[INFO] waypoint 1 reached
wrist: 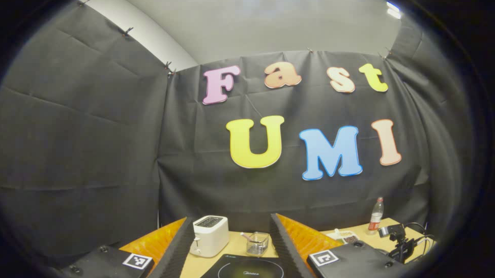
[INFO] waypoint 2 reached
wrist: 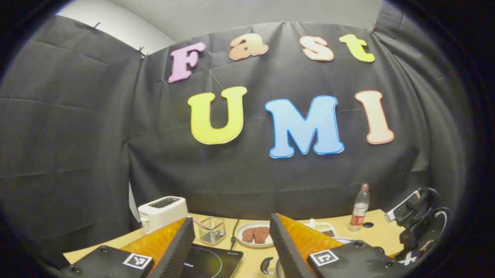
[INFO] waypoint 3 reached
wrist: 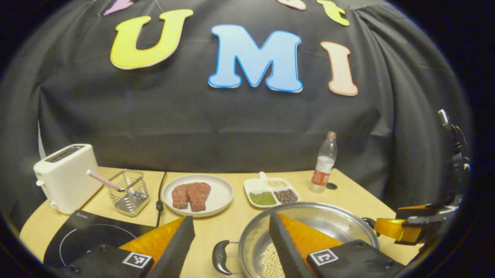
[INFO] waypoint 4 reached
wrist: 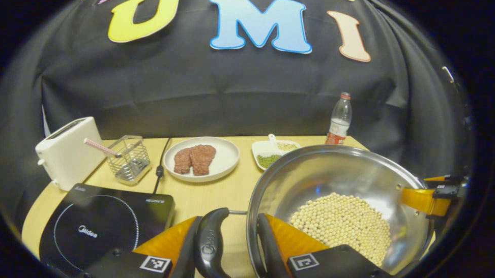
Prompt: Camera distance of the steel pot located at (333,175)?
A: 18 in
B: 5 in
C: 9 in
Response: C

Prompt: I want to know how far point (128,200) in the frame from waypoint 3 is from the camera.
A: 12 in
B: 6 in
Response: A

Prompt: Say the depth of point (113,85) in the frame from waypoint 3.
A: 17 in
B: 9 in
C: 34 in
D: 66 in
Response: A

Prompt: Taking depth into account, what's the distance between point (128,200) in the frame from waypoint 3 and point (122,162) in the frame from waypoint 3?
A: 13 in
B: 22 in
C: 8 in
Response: A

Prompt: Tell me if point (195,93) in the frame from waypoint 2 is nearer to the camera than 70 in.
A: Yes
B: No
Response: A

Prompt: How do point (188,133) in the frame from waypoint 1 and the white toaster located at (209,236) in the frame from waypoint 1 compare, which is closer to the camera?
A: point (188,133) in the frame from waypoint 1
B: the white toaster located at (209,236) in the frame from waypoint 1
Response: B

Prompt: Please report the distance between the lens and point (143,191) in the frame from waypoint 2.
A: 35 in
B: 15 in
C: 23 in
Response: A

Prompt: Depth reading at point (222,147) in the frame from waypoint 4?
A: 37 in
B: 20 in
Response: B

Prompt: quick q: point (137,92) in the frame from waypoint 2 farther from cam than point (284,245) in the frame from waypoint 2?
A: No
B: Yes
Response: B

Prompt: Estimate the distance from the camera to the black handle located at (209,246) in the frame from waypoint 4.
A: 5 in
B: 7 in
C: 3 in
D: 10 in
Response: C

